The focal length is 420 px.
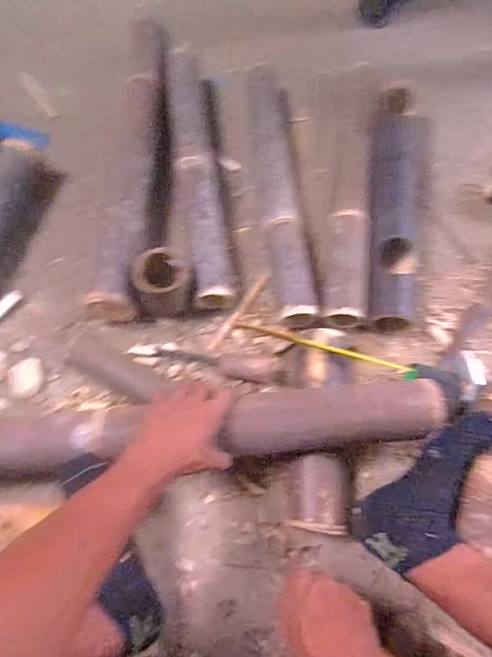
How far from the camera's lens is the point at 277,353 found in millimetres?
662

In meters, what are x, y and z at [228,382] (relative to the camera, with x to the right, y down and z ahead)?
(-0.026, 0.082, 0.649)

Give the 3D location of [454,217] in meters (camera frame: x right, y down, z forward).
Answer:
(0.389, -0.207, 0.789)

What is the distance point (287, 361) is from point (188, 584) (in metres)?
0.337

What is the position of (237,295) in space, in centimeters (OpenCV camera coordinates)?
(-1.3, -5.4, 68.8)

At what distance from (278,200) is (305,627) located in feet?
1.985

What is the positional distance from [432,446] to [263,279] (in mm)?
350

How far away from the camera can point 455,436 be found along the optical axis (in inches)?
20.95

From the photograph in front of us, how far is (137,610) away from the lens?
484 mm

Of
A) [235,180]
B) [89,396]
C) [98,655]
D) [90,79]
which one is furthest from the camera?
[90,79]

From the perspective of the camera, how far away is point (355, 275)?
684mm

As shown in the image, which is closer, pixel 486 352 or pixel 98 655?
pixel 98 655

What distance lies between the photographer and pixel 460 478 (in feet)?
1.734

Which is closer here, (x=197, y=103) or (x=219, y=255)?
(x=219, y=255)

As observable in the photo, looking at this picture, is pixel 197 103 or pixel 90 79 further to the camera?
pixel 90 79

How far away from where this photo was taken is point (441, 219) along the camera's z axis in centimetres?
80.0

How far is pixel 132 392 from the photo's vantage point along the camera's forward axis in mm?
656

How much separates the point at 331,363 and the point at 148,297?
11.65 inches

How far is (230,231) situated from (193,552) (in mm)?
516

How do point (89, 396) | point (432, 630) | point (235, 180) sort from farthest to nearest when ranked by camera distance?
point (235, 180), point (89, 396), point (432, 630)

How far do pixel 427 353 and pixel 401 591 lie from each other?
34.5cm

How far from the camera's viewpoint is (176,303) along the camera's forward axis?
674mm

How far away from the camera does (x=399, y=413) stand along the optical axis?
553 millimetres
